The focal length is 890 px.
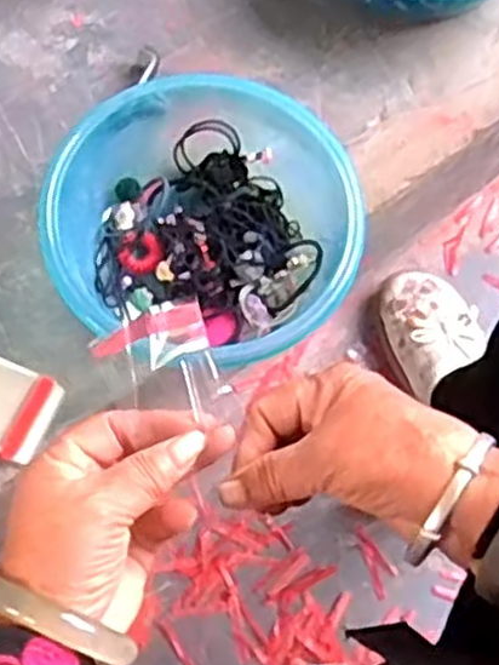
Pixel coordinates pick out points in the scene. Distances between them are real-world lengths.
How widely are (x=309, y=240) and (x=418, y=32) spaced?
10.02 inches

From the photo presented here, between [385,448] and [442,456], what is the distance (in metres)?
0.023

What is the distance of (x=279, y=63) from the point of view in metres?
0.779

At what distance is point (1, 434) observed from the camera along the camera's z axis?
0.629 metres

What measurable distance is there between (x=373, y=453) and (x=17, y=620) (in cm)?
15.9

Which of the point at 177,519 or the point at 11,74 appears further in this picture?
the point at 11,74

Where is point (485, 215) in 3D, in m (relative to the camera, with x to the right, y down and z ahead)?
(0.246, -0.122, 0.958)

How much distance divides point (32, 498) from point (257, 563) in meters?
0.463

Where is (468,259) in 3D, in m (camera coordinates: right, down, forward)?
(0.226, -0.075, 0.943)

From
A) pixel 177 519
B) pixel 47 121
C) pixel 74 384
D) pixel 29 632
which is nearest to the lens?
pixel 29 632

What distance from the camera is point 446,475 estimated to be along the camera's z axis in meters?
0.364

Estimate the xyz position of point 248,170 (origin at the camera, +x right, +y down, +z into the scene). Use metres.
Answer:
(-0.001, -0.128, 0.714)

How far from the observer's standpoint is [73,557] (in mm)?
353

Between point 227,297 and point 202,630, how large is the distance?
0.311 metres

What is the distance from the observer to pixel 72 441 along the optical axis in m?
0.393

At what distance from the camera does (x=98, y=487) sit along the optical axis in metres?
0.369

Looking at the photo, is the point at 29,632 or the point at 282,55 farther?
the point at 282,55

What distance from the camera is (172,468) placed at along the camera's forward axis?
0.387 m

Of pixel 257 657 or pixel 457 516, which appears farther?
pixel 257 657

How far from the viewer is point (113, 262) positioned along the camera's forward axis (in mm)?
689

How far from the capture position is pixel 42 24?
0.769 m

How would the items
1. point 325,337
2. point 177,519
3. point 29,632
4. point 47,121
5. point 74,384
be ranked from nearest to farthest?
1. point 29,632
2. point 177,519
3. point 74,384
4. point 47,121
5. point 325,337

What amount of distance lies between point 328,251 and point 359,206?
4.7 centimetres
